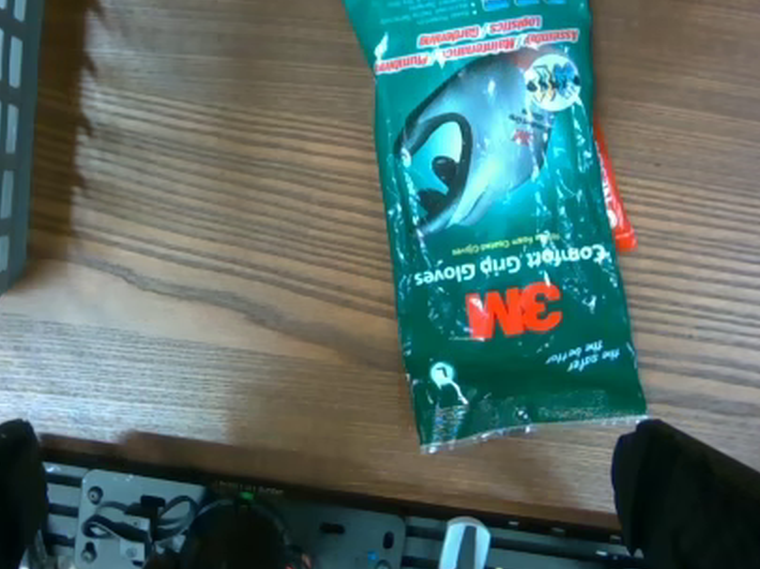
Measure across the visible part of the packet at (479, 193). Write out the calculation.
Actual size ≈ 12.9 cm
Edges: (386, 207), (607, 175)
Size in pixels = √((607 - 386)² + (207 - 175)²) = 223 px
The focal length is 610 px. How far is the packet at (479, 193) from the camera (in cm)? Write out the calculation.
Distance from the camera = focal length · actual size / size in pixels = 610 · 12.9 / 223 = 35.3 cm
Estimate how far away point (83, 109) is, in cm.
38.1
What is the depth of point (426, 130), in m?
0.353
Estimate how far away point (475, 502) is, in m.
0.393
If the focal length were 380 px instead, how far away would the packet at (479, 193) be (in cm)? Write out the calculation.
Distance from the camera = focal length · actual size / size in pixels = 380 · 12.9 / 223 = 22.0 cm
